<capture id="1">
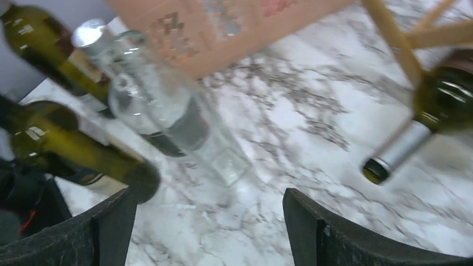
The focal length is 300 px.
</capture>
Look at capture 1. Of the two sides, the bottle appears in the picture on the left.
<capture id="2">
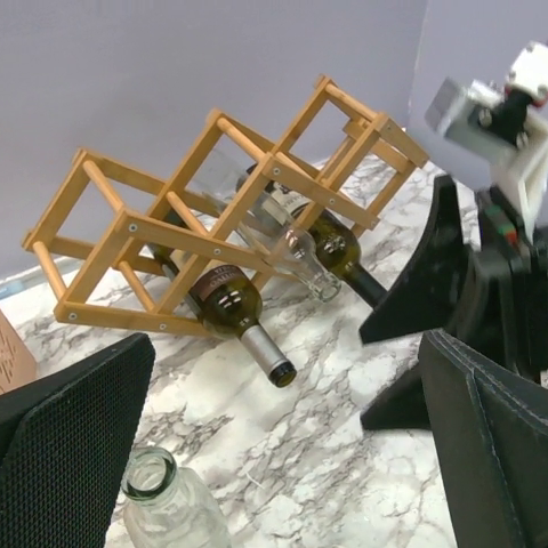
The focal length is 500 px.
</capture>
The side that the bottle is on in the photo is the left.
